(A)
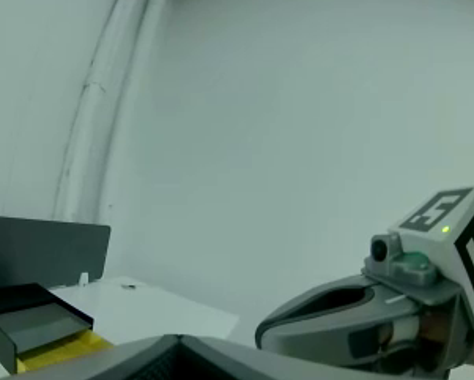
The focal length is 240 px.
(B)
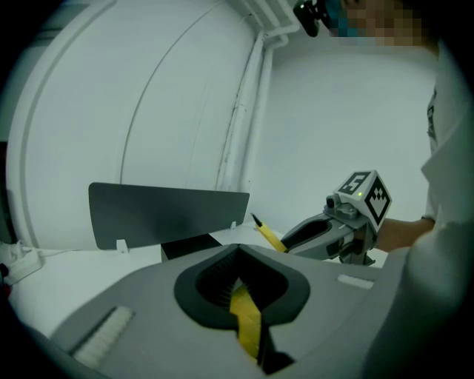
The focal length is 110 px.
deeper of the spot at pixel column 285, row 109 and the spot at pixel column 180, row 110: spot at pixel column 285, row 109
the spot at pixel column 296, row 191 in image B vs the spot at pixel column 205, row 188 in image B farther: spot at pixel column 296, row 191 in image B
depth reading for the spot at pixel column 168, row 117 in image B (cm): 40.9
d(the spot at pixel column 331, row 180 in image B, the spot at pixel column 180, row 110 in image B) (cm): 100.1
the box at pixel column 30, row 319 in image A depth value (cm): 33.6
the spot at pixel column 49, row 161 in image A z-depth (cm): 69.7
